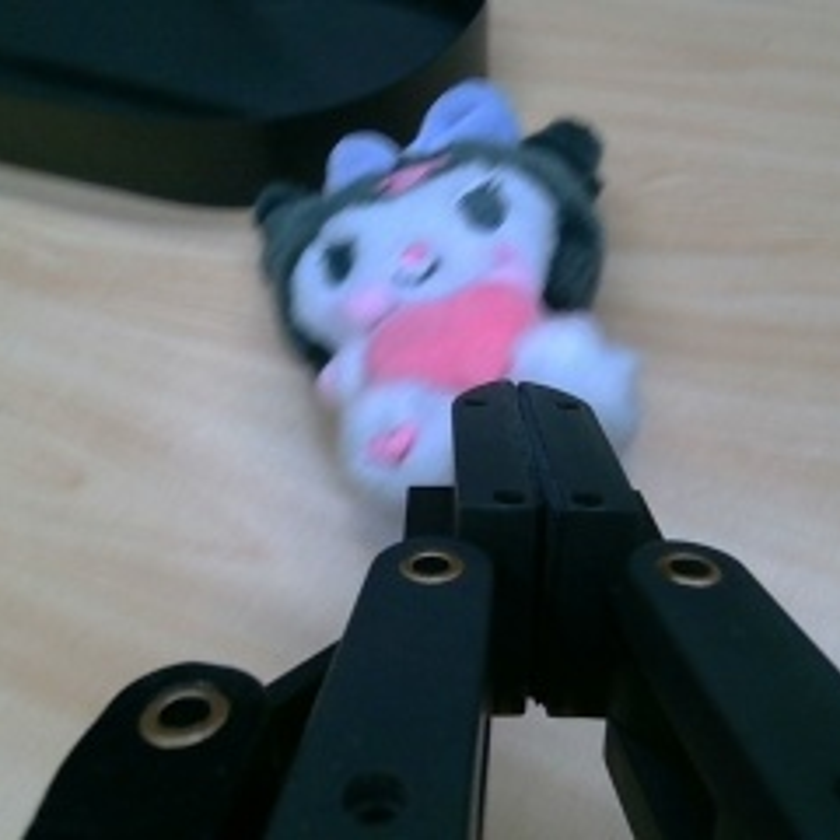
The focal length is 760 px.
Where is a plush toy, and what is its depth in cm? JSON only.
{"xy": [432, 260], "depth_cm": 15.4}
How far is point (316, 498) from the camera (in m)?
0.17
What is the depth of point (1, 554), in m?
0.16
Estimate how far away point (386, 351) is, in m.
0.15
